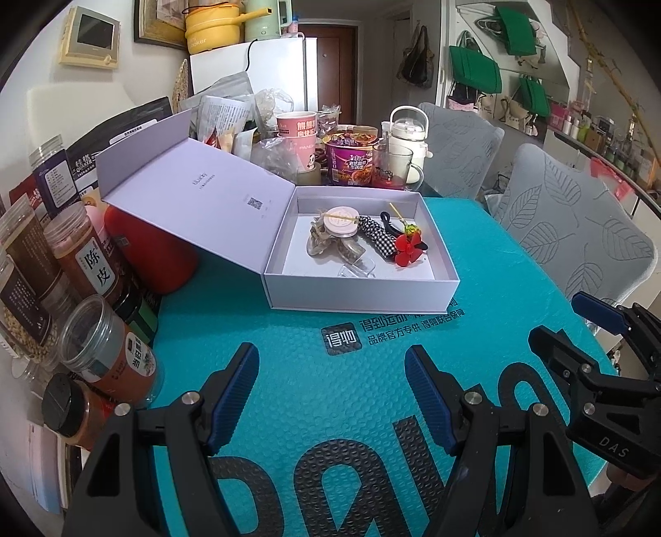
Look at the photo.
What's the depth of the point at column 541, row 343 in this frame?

Approx. 0.106 metres

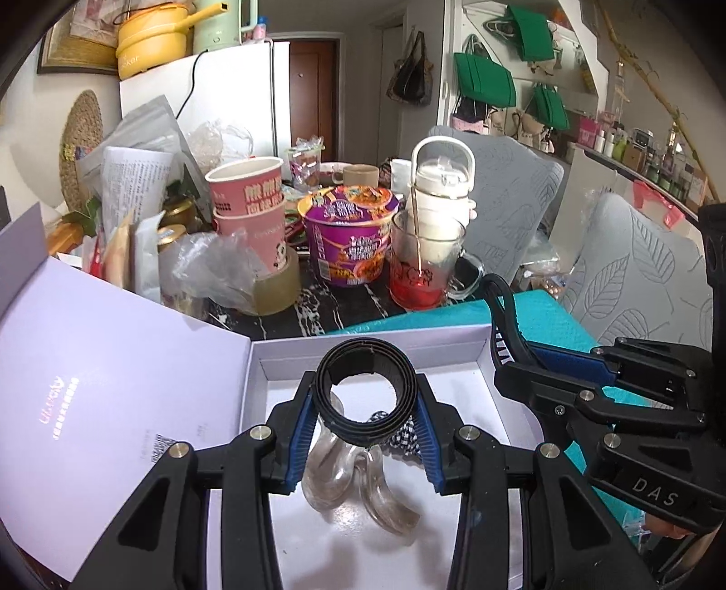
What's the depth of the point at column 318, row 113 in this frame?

Approx. 2.908 metres

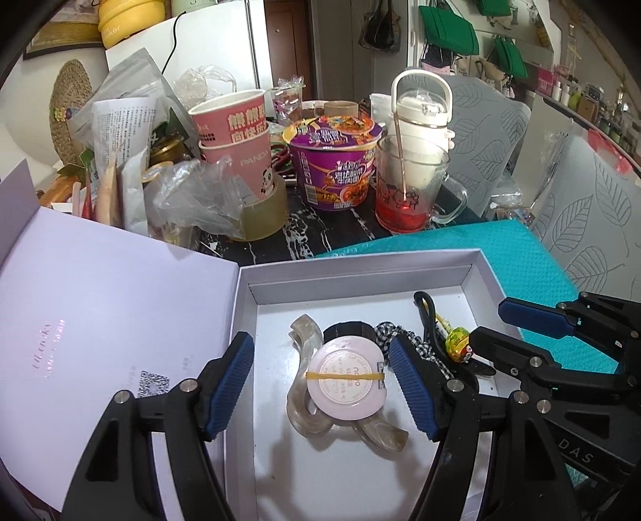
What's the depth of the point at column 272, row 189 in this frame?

Approx. 0.292 metres

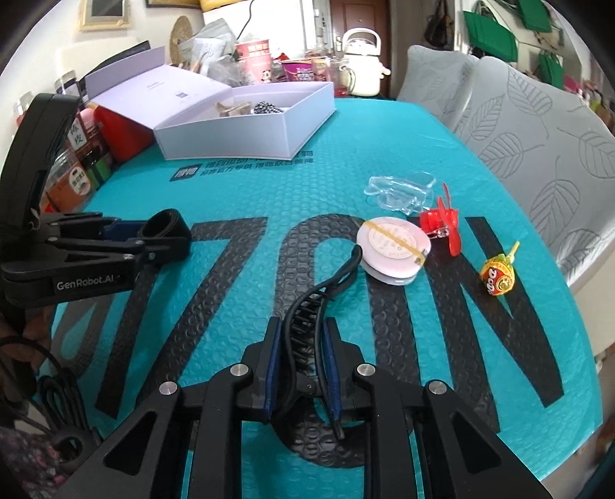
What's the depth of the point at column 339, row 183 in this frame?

Approx. 0.209 metres

